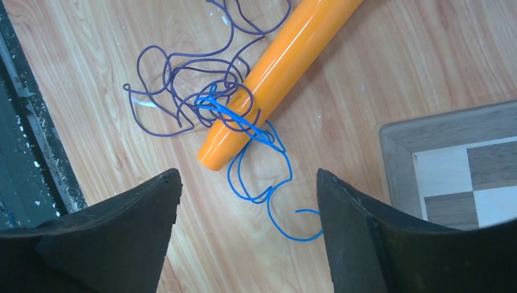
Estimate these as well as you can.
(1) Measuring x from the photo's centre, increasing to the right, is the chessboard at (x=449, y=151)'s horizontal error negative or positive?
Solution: positive
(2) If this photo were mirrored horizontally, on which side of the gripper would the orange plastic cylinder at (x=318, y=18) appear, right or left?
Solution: left
